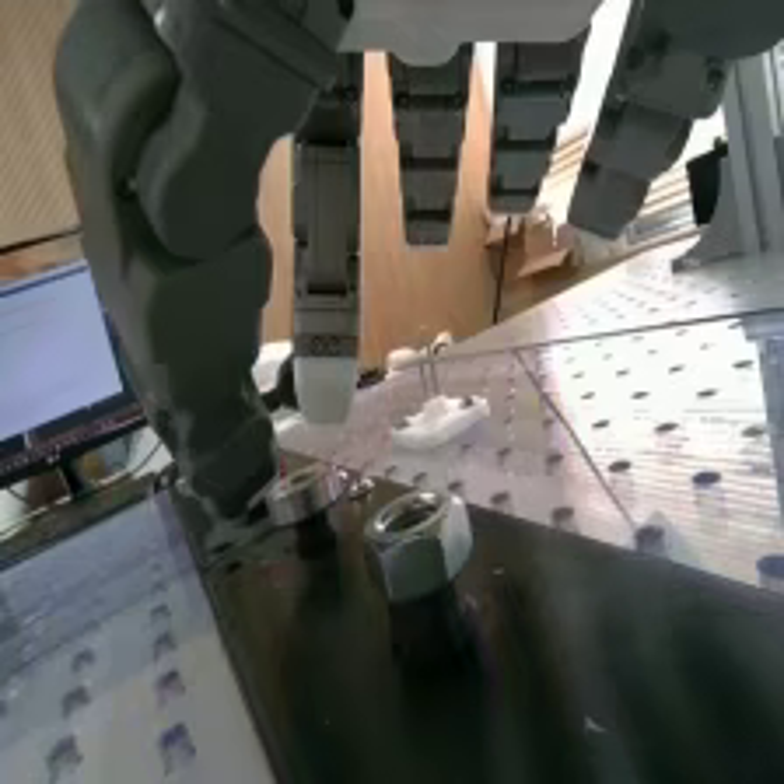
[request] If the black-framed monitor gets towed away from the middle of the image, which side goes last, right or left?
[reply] Right.
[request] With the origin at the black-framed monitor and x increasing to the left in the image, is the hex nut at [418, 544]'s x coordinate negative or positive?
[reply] Negative.
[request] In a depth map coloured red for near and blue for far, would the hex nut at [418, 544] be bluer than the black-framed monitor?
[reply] No.
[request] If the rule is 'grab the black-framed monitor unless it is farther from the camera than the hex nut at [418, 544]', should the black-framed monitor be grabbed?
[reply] No.
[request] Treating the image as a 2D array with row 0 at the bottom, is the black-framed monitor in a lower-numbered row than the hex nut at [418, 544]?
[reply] No.
